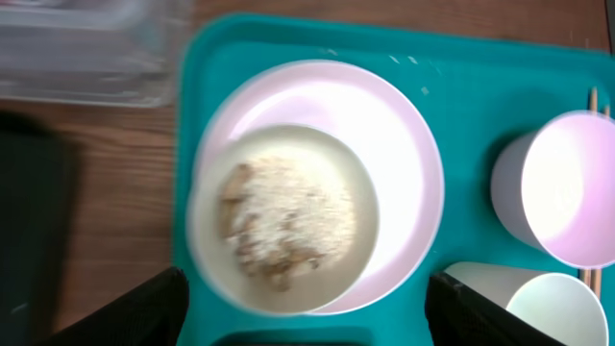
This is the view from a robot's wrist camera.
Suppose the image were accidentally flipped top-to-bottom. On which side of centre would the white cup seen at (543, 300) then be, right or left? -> Right
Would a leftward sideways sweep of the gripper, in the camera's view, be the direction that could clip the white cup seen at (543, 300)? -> No
